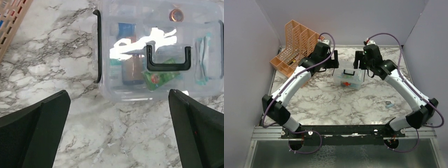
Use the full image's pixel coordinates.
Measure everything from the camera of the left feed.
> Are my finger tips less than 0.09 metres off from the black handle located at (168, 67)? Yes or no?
no
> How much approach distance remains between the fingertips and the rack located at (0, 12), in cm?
approximately 15.6 centimetres
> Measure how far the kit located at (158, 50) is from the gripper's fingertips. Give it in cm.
approximately 15.5 centimetres
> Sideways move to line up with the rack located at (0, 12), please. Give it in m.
left by 0.178 metres
